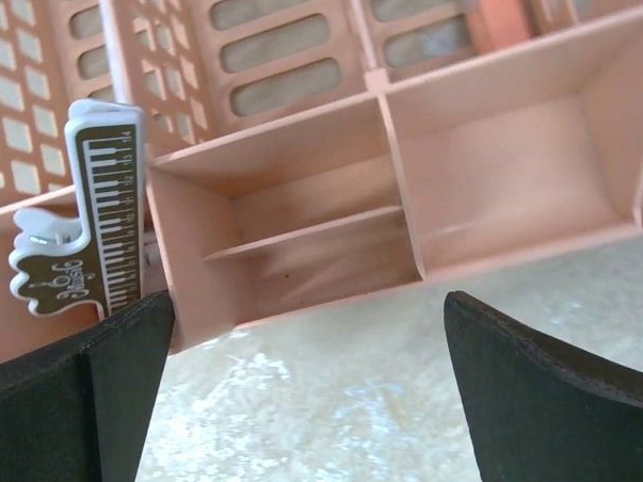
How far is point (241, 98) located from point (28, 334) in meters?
0.15

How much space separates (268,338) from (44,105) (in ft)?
0.56

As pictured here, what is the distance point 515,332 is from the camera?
0.10 metres

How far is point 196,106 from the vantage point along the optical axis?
0.23 m

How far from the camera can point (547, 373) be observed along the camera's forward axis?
85 millimetres

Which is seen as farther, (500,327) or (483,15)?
(483,15)

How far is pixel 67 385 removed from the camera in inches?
3.32

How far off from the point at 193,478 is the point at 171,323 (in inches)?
5.29

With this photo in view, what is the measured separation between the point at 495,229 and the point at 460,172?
3.1cm

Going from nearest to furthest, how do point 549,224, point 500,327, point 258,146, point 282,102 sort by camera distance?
point 500,327 < point 258,146 < point 549,224 < point 282,102

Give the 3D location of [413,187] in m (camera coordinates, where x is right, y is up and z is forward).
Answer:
(0.043, 0.025, 0.220)

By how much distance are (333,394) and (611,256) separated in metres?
0.14

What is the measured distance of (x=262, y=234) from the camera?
0.23 m

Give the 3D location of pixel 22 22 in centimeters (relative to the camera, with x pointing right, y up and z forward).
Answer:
(-15.7, 11.4, 24.1)

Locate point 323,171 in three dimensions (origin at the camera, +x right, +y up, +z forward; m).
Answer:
(0.001, 0.033, 0.225)

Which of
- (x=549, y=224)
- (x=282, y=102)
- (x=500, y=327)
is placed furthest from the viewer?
(x=282, y=102)

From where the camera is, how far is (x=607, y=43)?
0.16 meters

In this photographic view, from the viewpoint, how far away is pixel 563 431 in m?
0.08

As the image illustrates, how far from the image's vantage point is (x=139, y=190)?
0.14 m

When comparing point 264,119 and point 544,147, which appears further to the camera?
point 264,119

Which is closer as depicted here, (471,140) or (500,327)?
(500,327)

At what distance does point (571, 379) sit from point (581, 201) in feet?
0.51

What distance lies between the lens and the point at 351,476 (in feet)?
0.73
